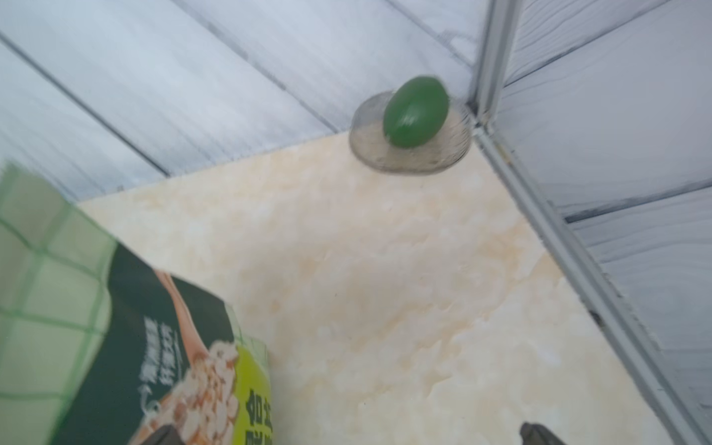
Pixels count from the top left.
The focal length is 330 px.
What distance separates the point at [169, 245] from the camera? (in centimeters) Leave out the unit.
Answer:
34.9
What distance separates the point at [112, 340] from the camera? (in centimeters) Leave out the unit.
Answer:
12.5
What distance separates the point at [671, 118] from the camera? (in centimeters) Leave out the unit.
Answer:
26.3
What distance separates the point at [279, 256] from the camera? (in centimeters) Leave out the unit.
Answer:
32.5
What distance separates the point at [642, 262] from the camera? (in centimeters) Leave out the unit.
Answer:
28.7
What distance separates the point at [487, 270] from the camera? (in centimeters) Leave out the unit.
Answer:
29.5
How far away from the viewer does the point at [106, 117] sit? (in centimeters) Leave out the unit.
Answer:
38.3
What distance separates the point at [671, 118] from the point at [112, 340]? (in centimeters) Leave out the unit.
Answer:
38.4
